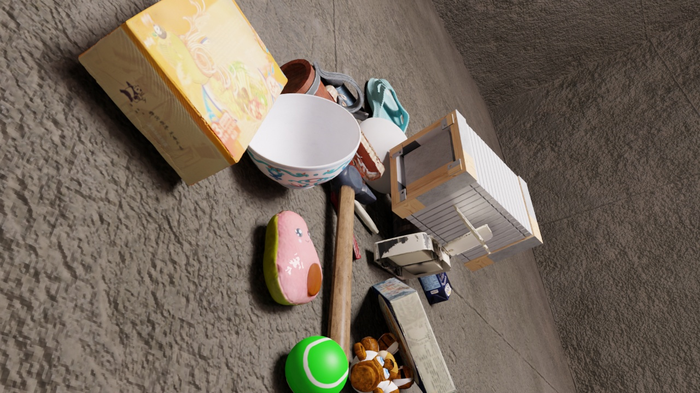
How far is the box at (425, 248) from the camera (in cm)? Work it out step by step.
Opposite edges: (385, 269), (487, 224)
Physical size ≈ 18.5 cm
Size in the image = √((487 − 385)² + (269 − 224)²) = 111 px
Focal length ≈ 500 px
Depth = focal length × physical size ÷ size in the image = 500 × 18.5 ÷ 111 = 83.3 cm
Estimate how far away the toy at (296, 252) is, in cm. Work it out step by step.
Opposite edges: (276, 213), (302, 304)
Physical size ≈ 10.6 cm
Size in the image = √((302 − 276)² + (304 − 213)²) = 95 px
Depth = focal length × physical size ÷ size in the image = 500 × 10.6 ÷ 95 = 55.8 cm
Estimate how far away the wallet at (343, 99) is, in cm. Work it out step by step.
Opposite edges: (327, 78), (359, 121)
Physical size ≈ 9.6 cm
Size in the image = √((359 − 327)² + (121 − 78)²) = 54 px
Depth = focal length × physical size ÷ size in the image = 500 × 9.6 ÷ 54 = 88.9 cm
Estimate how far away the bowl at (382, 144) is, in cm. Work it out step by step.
Opposite edges: (380, 117), (389, 193)
Physical size ≈ 14.4 cm
Size in the image = √((389 − 380)² + (193 − 117)²) = 77 px
Depth = focal length × physical size ÷ size in the image = 500 × 14.4 ÷ 77 = 93.5 cm
